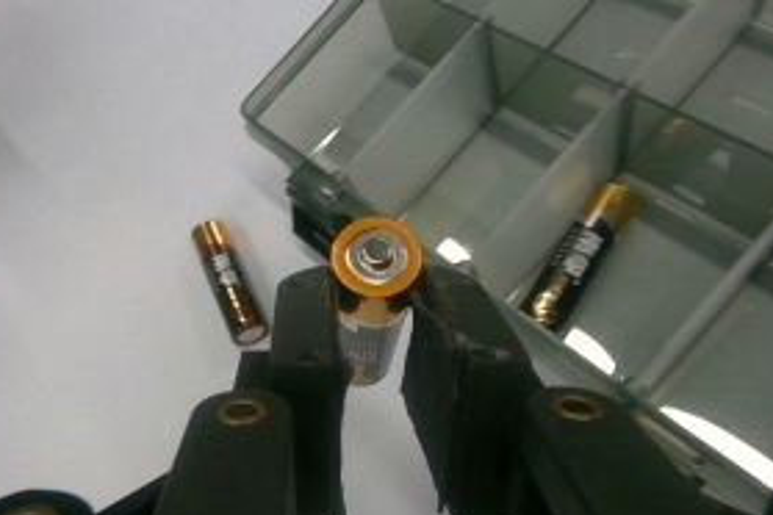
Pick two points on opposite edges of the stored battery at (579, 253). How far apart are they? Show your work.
True span ≈ 1.2 cm
Edge pixels: (560, 242), (599, 264)
Span in the image = √((599 - 560)² + (264 - 242)²) = 45 px
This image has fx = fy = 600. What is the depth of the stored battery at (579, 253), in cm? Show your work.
Distance from the camera = focal length × true span / span in the image = 600 × 1.2 / 45 = 16.0 cm
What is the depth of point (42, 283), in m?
0.266
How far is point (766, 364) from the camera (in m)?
0.158
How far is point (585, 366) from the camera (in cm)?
13.5
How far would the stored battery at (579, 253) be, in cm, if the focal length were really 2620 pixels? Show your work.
Distance from the camera = focal length × true span / span in the image = 2620 × 1.2 / 45 = 69.9 cm
